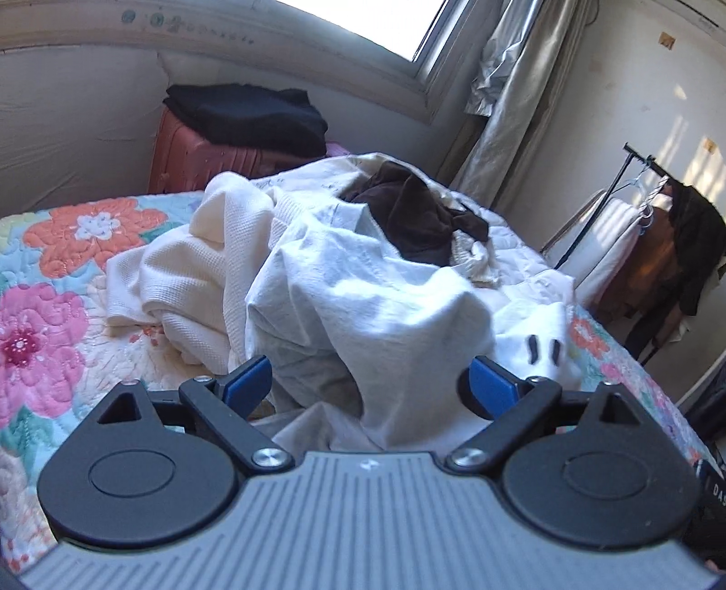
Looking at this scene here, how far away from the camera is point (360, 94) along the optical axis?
3.225 ft

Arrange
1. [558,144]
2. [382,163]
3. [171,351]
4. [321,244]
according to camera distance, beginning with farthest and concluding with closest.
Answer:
[558,144] > [382,163] > [171,351] > [321,244]

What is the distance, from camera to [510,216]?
1.498 metres

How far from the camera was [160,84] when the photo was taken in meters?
0.582

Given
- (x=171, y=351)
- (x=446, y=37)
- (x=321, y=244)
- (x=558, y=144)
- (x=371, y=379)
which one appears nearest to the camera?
(x=371, y=379)

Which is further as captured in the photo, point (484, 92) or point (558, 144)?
point (558, 144)

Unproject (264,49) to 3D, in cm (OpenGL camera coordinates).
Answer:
(-26.9, 60.4, -70.0)

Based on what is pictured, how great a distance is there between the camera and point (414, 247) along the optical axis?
1.609 ft

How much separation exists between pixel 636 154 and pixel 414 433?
1.307m

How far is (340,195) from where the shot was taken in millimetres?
512

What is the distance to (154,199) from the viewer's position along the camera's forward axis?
16.21 inches

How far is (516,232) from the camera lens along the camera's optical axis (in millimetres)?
1491

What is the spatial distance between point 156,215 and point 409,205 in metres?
0.368

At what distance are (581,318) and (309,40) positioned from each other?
1.064m

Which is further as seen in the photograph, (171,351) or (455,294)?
(171,351)

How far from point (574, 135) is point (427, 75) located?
72.6cm

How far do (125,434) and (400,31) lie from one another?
1.329 m

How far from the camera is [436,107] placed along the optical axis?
1.217 m

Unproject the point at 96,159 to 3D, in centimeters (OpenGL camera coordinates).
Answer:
(-65.2, 29.4, -57.9)

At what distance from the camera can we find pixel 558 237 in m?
1.247

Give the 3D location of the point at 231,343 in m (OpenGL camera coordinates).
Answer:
(-0.113, -0.051, -0.262)

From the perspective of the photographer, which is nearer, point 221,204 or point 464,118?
point 221,204

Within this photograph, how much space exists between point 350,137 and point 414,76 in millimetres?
395
